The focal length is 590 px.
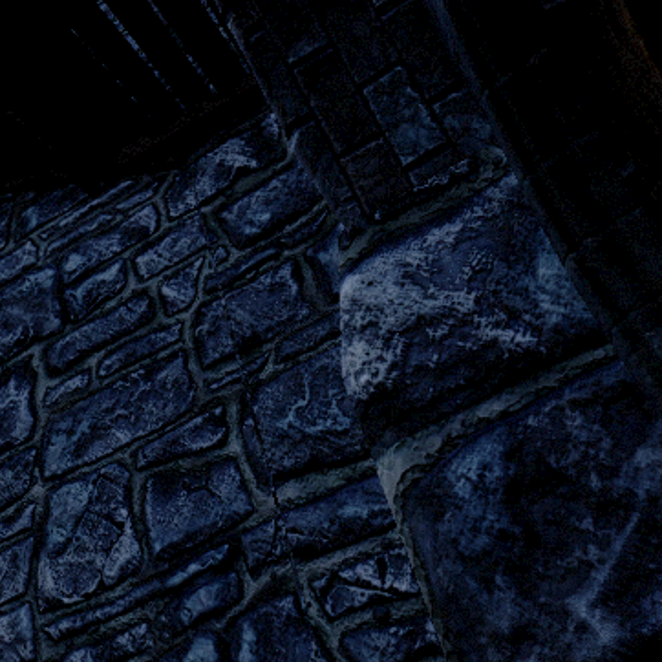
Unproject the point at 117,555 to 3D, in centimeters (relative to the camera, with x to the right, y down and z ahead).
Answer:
(-126, 136, 363)

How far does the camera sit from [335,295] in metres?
3.84

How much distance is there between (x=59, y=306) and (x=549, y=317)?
14.6 ft

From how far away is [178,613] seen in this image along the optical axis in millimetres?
3284

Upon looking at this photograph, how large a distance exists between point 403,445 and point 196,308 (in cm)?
309

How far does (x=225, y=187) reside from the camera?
4.79 m

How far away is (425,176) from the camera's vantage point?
71.6 inches

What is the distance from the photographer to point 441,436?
1416 mm

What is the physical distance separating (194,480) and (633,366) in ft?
10.2

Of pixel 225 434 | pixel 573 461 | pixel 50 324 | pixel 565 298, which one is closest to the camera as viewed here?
pixel 573 461

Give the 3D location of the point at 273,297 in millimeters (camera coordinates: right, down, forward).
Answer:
(-367, -225, 4061)

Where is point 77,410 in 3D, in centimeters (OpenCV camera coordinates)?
(-176, 57, 434)

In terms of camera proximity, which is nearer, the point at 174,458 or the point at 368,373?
the point at 368,373

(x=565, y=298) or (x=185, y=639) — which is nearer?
(x=565, y=298)

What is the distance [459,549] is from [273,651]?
211 centimetres

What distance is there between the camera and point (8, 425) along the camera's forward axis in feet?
15.0

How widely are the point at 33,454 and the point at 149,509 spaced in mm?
1164

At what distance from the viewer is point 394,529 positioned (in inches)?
117

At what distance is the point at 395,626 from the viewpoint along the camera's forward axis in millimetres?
2756

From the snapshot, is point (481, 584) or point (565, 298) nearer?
point (481, 584)

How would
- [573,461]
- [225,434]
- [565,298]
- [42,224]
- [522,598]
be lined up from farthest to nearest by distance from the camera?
[42,224] > [225,434] > [565,298] > [573,461] > [522,598]

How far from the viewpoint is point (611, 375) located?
1.30 meters

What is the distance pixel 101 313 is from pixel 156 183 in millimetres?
1234
